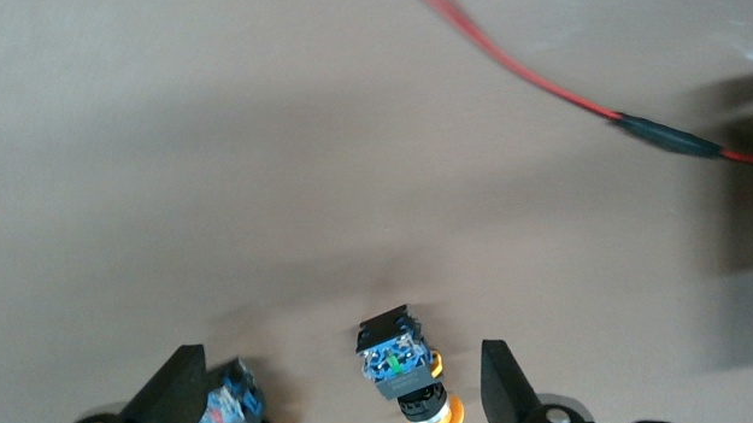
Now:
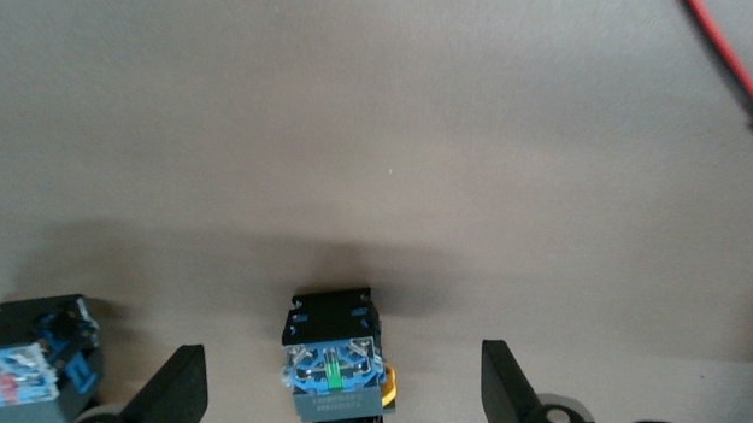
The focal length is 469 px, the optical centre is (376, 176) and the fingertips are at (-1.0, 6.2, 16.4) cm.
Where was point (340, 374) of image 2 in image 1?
[398, 362]
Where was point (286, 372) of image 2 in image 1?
[365, 370]
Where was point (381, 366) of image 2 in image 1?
[422, 351]
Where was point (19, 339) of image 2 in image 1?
[215, 386]
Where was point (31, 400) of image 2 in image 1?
out of view
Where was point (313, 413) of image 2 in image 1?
[392, 392]
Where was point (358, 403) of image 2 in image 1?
[416, 378]
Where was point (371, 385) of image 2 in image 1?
[419, 364]
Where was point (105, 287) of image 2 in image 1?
[251, 348]
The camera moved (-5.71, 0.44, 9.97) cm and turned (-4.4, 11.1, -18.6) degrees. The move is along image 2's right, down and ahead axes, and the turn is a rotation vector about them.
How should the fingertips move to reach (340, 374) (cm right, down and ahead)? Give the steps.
Match in image 1: (398, 362)
Lens distortion: small
Corrected for the turn = (398, 362) rotated by (4.4, -11.1, 18.6) degrees = (254, 308)
Disparity in x = 254 - 340 = -86 px
Pixels from centre = 254 - 376 = -122 px
Depth = (focal length * move right - pixels from centre * move ahead) / disparity = (469 * (-5.71) - (-122) * 9.97) / (-86) = (-2677.99 - (-1216.34)) / (-86) = -1461.65 / (-86) = 17.0 cm
Right of the camera = (x - centre x) * depth / focal length = (340 - 376) * 17.0 / 469 = -1.3 cm
Down from the camera = (y - centre y) * depth / focal length = (374 - 176) * 17.0 / 469 = 7.2 cm
From the fingertips = (right, down, depth) - fingertips = (-1.3, 7.2, 17.0) - (-1.0, 6.2, 16.4) = (-0.3, 1.0, 0.6) cm
Is that point where the fingertips would close? maybe
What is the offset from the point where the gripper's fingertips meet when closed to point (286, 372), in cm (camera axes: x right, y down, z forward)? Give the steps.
Match in image 1: (365, 370)
Lens distortion: small
Corrected for the turn = (365, 370) rotated by (4.4, -11.1, 18.6) degrees = (219, 307)
Disparity in x = 219 - 286 = -67 px
Pixels from centre = 219 - 376 = -157 px
Depth = (focal length * move right - pixels from centre * move ahead) / disparity = (469 * (-5.71) - (-157) * 9.97) / (-67) = (-2677.99 - (-1565.29)) / (-67) = -1112.7 / (-67) = 16.6 cm
Right of the camera = (x - centre x) * depth / focal length = (286 - 376) * 16.6 / 469 = -3.2 cm
Down from the camera = (y - centre y) * depth / focal length = (372 - 176) * 16.6 / 469 = 6.9 cm
From the fingertips = (right, down, depth) - fingertips = (-3.2, 6.9, 16.6) - (-1.0, 6.2, 16.4) = (-2.2, 0.7, 0.2) cm
Is that point where the fingertips would close? maybe
